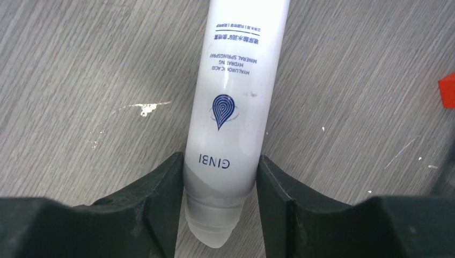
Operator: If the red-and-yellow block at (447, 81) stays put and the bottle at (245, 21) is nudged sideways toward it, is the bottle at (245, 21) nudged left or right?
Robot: right
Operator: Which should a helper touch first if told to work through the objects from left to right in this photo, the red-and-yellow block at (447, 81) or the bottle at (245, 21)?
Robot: the bottle
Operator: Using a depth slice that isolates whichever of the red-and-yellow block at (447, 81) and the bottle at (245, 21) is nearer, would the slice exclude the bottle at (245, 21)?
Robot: no
